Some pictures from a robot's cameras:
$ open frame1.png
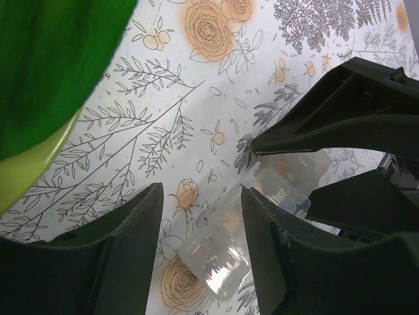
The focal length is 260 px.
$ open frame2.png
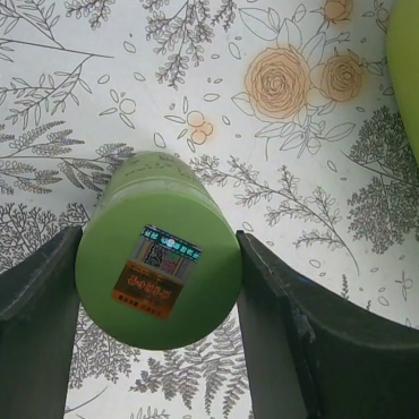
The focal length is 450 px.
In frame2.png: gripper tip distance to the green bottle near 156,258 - 0.8 inches
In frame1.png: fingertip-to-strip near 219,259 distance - 1.7 inches
